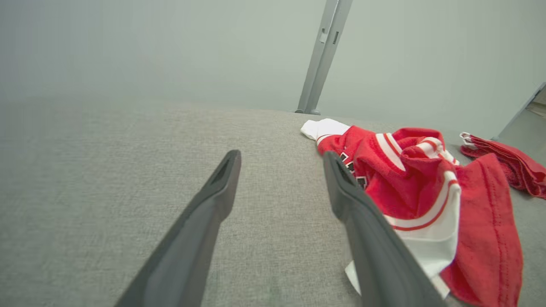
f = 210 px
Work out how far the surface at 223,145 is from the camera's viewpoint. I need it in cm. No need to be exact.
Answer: 29 centimetres
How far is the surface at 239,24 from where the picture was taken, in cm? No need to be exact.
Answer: 57 centimetres
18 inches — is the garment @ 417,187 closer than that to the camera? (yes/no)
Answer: yes
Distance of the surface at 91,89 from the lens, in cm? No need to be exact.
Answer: 61 centimetres
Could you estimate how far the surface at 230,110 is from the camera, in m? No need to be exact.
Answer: 0.39 metres
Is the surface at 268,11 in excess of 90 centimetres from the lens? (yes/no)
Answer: no
